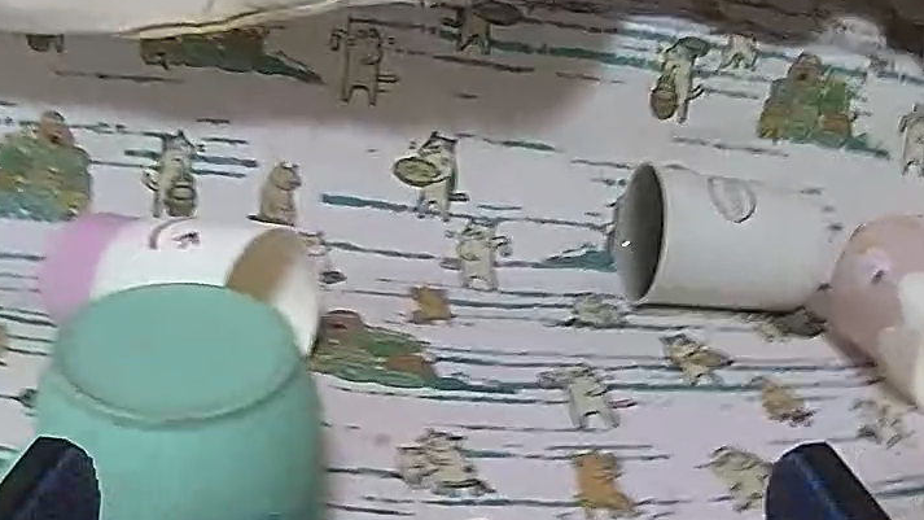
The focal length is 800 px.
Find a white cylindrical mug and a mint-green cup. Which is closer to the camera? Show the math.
White cylindrical mug: pixel (700, 241), depth ≈ 41.3 cm
Mint-green cup: pixel (182, 388), depth ≈ 19.4 cm
Depths: 19.4 < 41.3
Closer to the camera: mint-green cup
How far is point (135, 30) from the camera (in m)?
0.38
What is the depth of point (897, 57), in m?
0.51
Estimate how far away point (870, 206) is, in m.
0.50
